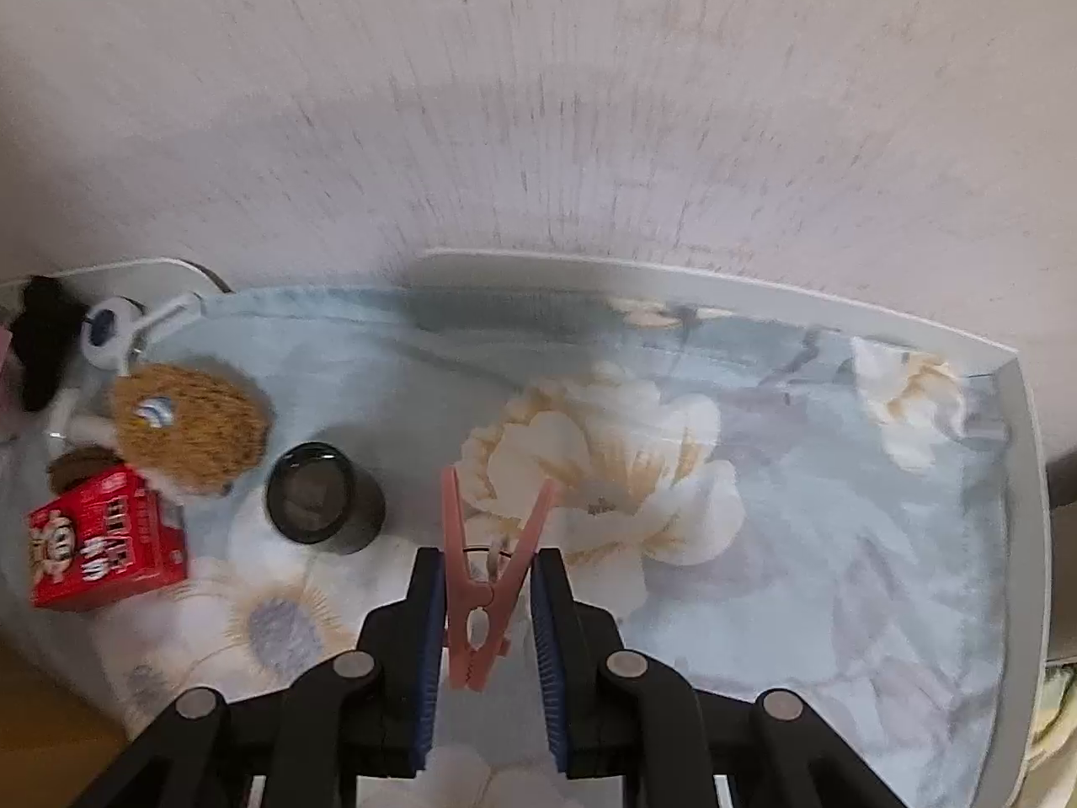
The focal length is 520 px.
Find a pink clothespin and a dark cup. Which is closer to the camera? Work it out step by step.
Pink clothespin: pixel (483, 593), depth ≈ 12.7 cm
Dark cup: pixel (325, 497), depth ≈ 18.9 cm
Comparison: 12.7 < 18.9
Closer to the camera: pink clothespin
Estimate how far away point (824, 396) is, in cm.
18.9
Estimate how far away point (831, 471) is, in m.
0.180
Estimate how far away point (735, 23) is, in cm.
9.3
